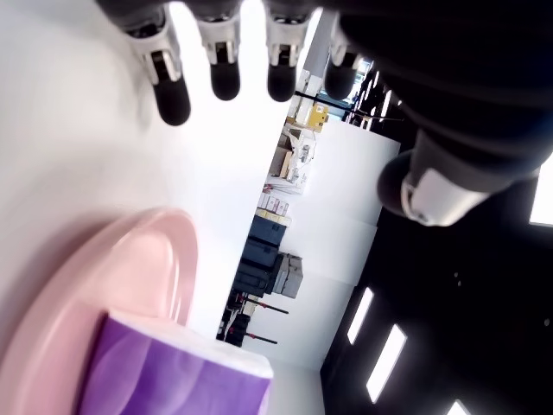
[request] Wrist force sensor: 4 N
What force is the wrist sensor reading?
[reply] 4 N
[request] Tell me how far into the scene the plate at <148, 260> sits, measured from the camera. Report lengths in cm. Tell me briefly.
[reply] The depth is 14.6 centimeters.
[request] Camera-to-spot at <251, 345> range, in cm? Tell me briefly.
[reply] That's 498.1 centimeters.
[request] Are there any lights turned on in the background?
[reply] Yes, several are lit.
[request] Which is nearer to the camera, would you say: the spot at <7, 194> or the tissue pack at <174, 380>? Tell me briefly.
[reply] The nearer one is the spot at <7, 194>.
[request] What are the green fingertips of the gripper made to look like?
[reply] The fingertips are black, not green.
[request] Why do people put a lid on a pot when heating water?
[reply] A lid keeps heat and steam in, so the water boils sooner.
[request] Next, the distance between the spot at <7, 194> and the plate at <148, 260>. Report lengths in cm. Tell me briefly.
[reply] Straight line: 8.7 centimeters.
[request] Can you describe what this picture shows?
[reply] Black robotic fingers reach over a white surface holding a pink dish and a purple-and-white item, with a large room tilted sideways behind them.
